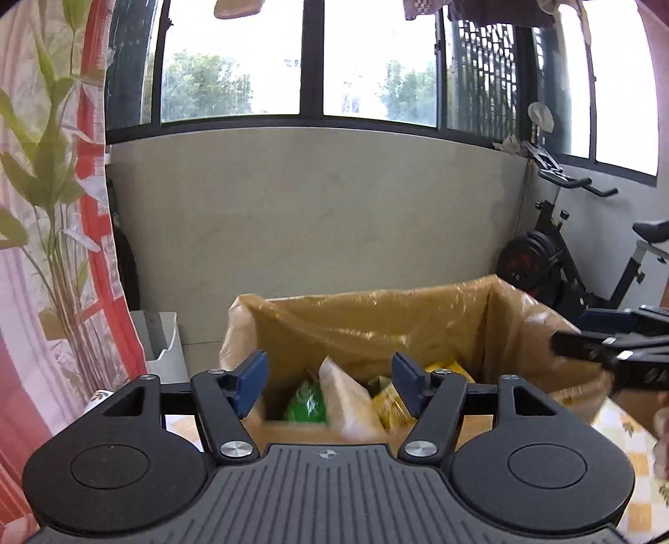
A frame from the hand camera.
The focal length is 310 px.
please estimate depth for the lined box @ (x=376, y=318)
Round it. About 1 ft from the camera.
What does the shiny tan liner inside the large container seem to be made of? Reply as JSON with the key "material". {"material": "plastic"}
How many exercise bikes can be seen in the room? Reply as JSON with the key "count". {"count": 1}
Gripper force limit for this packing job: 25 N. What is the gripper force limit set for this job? The gripper force limit is 25 N.
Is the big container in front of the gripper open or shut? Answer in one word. Open
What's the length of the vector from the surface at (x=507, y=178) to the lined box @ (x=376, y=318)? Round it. Roughly 6 ft in a straight line.
